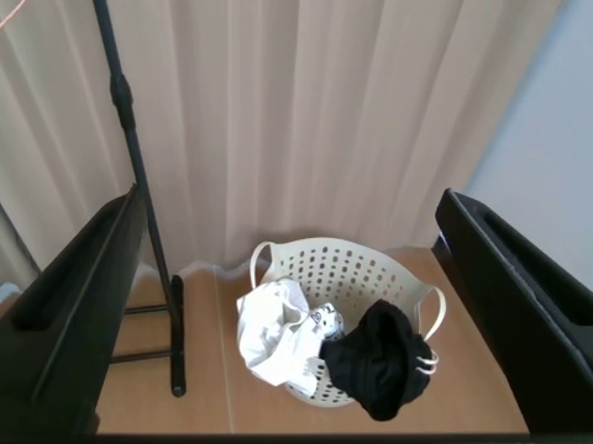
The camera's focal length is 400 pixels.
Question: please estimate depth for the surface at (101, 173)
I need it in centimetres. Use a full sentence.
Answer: The surface at (101, 173) sits 105 cm from the camera.

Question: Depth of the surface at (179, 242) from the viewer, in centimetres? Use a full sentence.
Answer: Seen from the camera, the surface at (179, 242) lies at a depth of 128 cm.

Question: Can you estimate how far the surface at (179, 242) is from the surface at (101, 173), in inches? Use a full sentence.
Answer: Measured in 3D, the distance from the surface at (101, 173) to the surface at (179, 242) is 14 in.

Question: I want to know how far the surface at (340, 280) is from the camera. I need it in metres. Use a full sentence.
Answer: Looking through the camera, the surface at (340, 280) is about 1.24 m away.

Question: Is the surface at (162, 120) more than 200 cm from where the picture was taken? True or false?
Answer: false

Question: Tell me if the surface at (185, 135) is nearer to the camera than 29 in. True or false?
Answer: false

